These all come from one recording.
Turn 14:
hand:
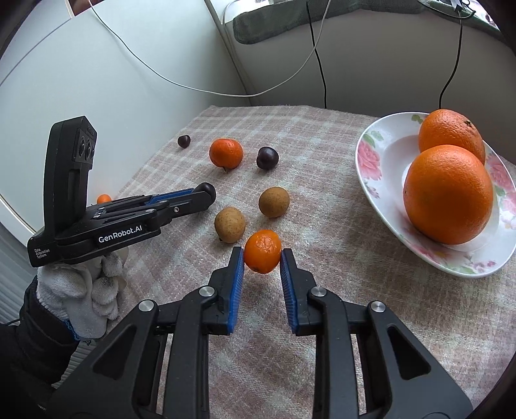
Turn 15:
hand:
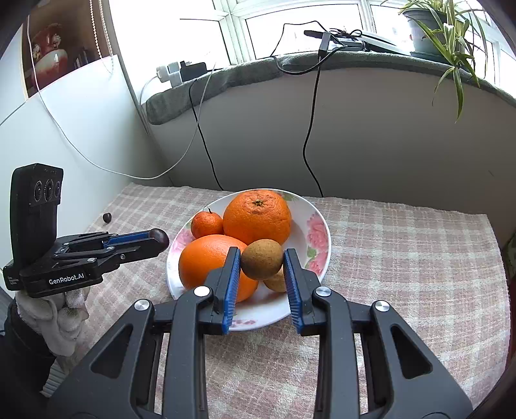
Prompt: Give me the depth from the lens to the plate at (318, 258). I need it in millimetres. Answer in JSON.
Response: {"estimate_mm": 172}

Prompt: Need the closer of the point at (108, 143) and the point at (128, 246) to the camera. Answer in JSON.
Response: {"estimate": "point at (128, 246)"}

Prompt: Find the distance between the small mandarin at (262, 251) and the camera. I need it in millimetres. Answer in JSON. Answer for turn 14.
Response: {"estimate_mm": 115}

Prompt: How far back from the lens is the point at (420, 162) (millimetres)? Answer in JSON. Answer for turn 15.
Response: {"estimate_mm": 274}

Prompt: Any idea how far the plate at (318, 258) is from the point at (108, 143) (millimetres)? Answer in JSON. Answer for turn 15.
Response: {"estimate_mm": 574}

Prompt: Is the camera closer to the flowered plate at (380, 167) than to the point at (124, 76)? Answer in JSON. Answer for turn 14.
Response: {"estimate": true}

